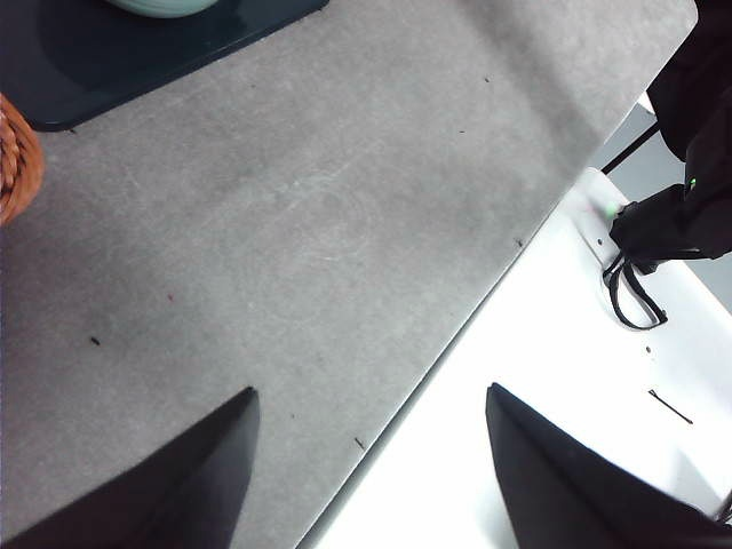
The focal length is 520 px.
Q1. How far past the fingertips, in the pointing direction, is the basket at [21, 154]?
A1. 4.7 inches

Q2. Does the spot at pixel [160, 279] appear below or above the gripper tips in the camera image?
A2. above

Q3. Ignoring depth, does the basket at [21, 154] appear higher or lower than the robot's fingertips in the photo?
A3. higher

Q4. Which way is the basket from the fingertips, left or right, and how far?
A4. 5.9 inches left

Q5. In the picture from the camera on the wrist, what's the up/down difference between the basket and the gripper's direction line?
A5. 1.6 inches up

